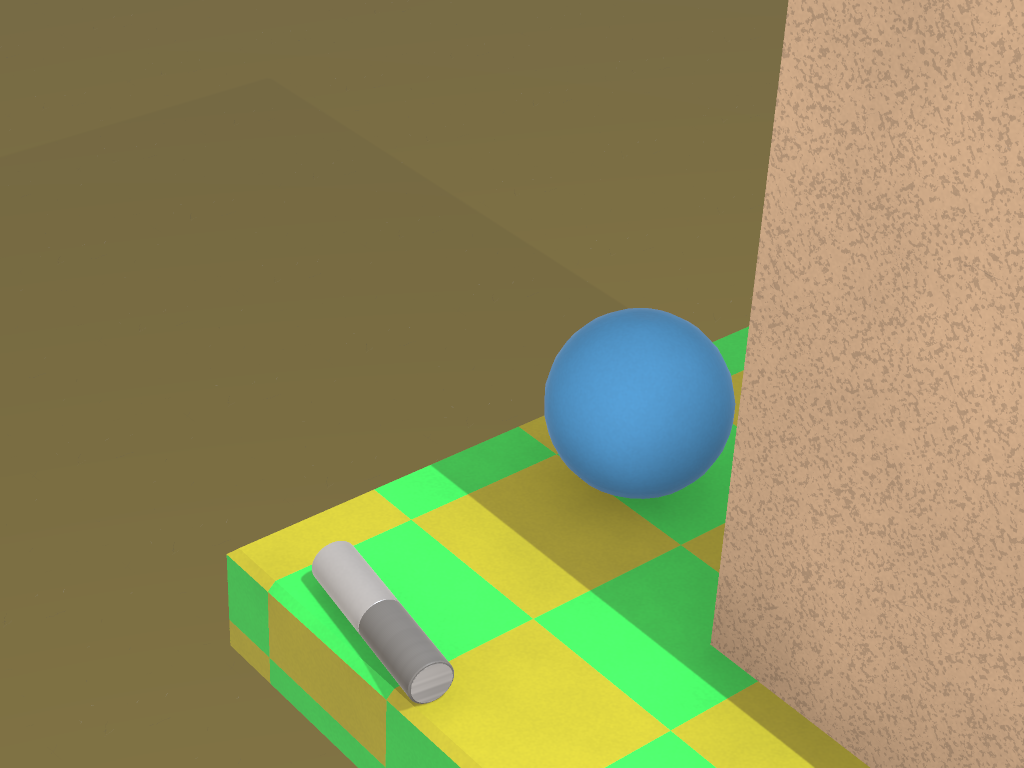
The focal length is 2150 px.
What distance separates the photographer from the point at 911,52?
349 millimetres

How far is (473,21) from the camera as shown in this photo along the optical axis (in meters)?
2.914

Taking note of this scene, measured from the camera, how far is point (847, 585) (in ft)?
1.331

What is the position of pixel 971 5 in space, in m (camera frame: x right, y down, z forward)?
(0.072, -0.059, 0.336)

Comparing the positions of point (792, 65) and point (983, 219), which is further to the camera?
point (792, 65)

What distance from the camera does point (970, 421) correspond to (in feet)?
1.200

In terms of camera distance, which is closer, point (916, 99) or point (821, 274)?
point (916, 99)

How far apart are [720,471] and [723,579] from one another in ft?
0.215

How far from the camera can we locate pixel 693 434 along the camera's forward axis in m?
0.465

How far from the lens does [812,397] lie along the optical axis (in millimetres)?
396

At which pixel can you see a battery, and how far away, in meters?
(383, 622), 0.433 meters

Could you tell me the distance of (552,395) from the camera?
47.4 centimetres

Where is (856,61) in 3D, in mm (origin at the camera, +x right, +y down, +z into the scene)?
(58, -54, 359)

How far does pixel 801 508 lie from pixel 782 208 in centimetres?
6.0

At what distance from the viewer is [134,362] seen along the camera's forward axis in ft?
7.164

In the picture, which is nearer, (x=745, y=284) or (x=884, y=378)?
(x=884, y=378)

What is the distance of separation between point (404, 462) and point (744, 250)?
56.5cm

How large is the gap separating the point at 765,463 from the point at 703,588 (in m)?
0.057
